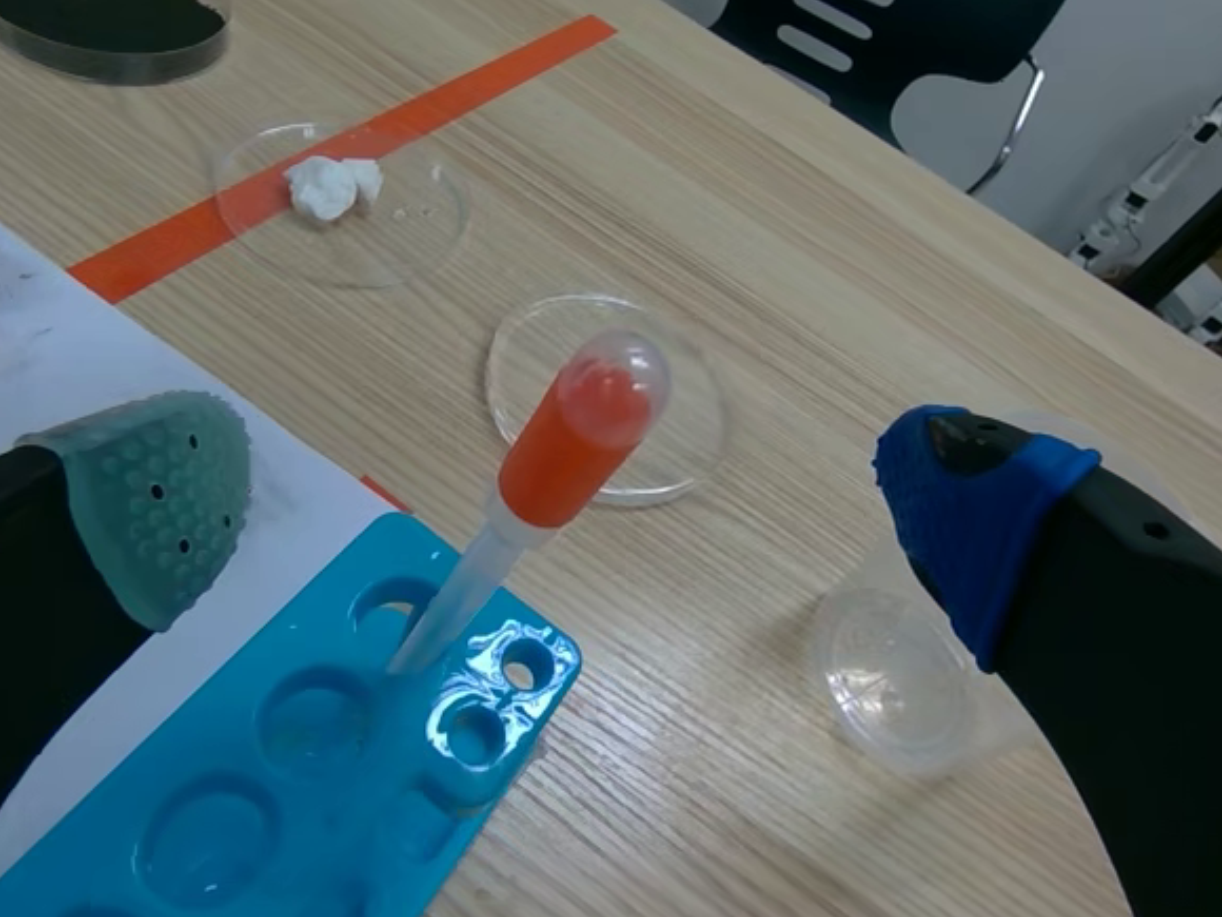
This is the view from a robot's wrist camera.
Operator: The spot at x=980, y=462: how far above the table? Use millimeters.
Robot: 161
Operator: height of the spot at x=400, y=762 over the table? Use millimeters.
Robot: 72
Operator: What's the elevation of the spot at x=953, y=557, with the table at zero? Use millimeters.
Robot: 150
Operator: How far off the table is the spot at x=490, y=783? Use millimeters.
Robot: 70
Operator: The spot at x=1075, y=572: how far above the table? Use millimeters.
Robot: 166
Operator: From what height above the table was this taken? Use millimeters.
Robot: 223
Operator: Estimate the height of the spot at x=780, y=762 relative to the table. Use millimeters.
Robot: 0
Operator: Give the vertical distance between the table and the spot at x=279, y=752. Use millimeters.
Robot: 70
